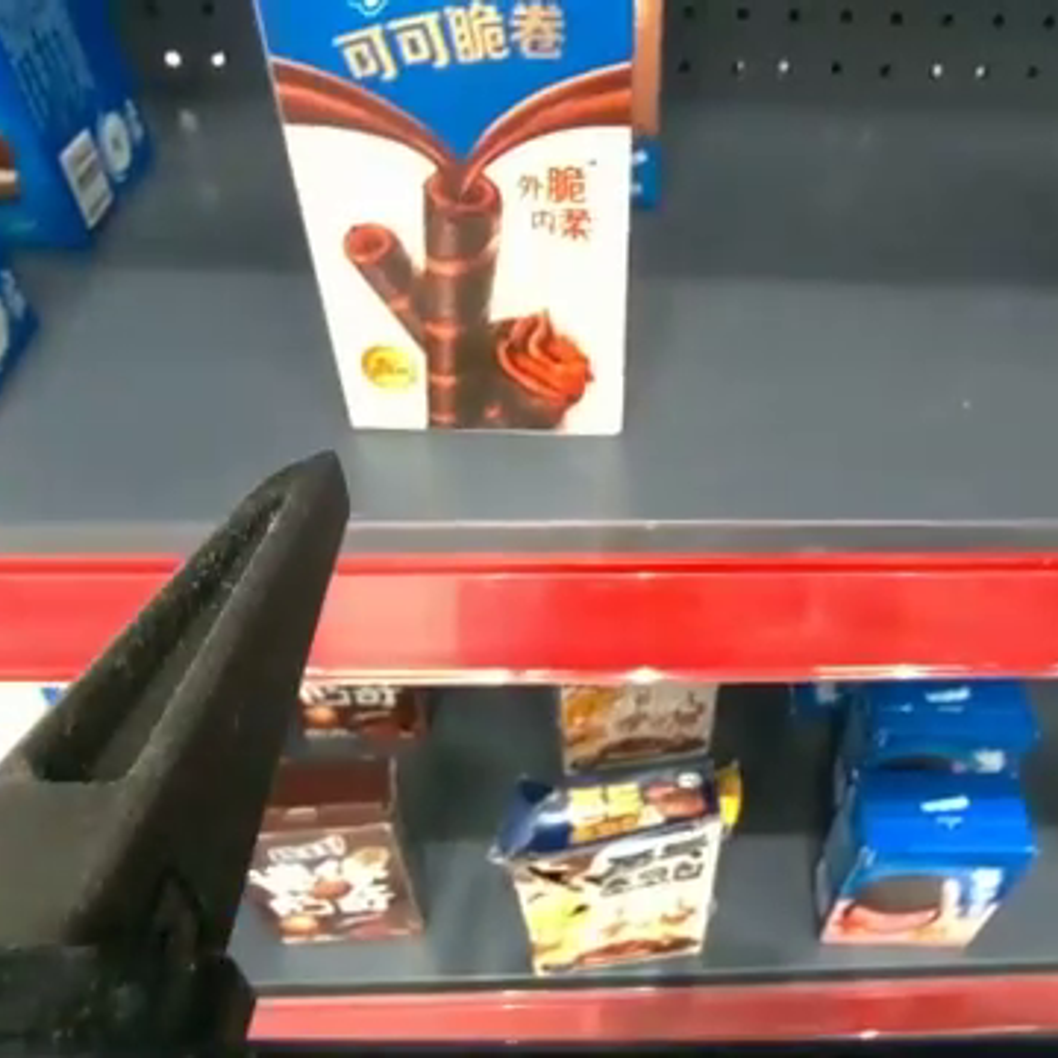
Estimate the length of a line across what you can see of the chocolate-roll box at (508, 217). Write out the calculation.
Real size ≈ 7.9 cm
Endpoints: (304, 217), (627, 217)
Size in the image = 627 - 304 = 323 px
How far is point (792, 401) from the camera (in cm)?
29.0
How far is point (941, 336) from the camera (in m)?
0.314
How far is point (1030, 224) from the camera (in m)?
0.362
